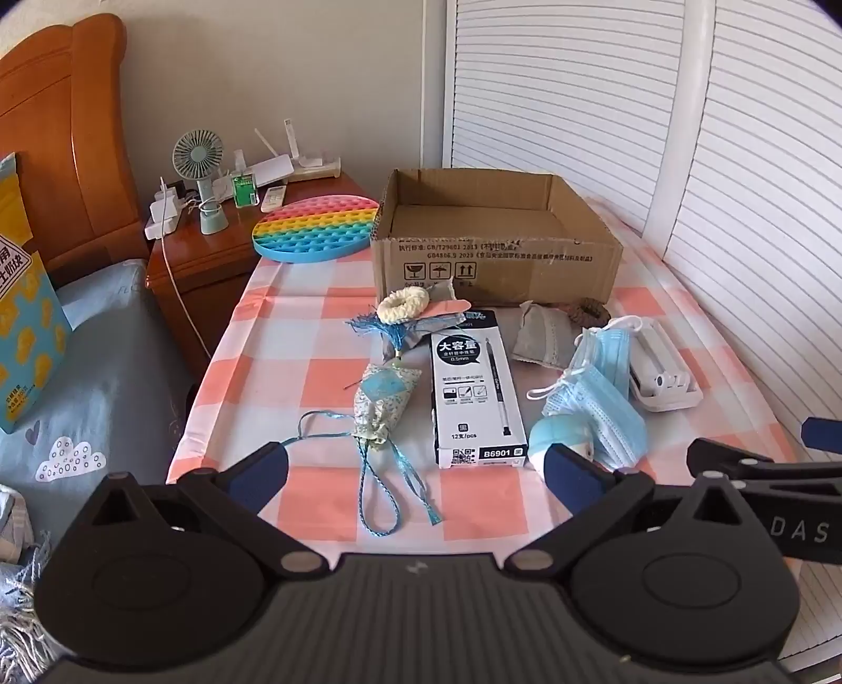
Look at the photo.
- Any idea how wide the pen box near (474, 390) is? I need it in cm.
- That'd be about 6.2 cm.
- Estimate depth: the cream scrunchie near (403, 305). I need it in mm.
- Around 332 mm.
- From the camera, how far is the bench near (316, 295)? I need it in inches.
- 16.7 in or so.
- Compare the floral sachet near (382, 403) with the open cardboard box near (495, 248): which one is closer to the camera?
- It's the floral sachet.
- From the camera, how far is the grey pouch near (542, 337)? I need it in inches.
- Its depth is about 13.5 in.
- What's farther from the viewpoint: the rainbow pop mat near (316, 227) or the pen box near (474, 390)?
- The farther one is the rainbow pop mat.
